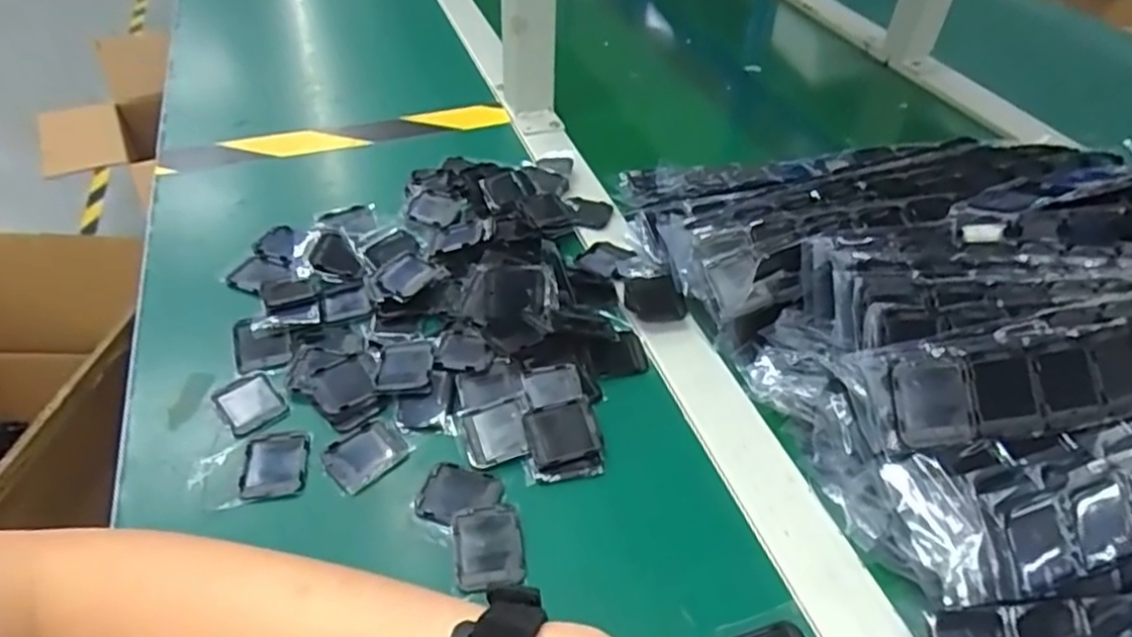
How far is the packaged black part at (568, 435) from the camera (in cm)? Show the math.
Endpoints: (528, 448), (601, 436)
True size: about 4.0 cm
Apparent size = sqrt((601 - 528)^2 + (448 - 436)^2) = 74 px
Focal length: about 700 px
Distance = focal length * true size / apparent size = 700 * 4.0 / 74 = 37.8 cm
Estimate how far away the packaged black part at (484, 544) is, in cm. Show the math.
Endpoints: (486, 507), (486, 591)
True size: about 4.1 cm
Apparent size = 591 - 507 = 84 px
Distance = focal length * true size / apparent size = 700 * 4.1 / 84 = 34.2 cm
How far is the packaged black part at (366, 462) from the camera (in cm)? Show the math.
Endpoints: (331, 478), (398, 430)
True size: about 4.4 cm
Apparent size = sqrt((398 - 331)^2 + (478 - 430)^2) = 82 px
Distance = focal length * true size / apparent size = 700 * 4.4 / 82 = 37.6 cm
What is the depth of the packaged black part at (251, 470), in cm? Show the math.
Endpoints: (191, 483), (307, 461)
True size: about 6.2 cm
Apparent size = sqrt((307 - 191)^2 + (483 - 461)^2) = 118 px
Distance = focal length * true size / apparent size = 700 * 6.2 / 118 = 36.8 cm
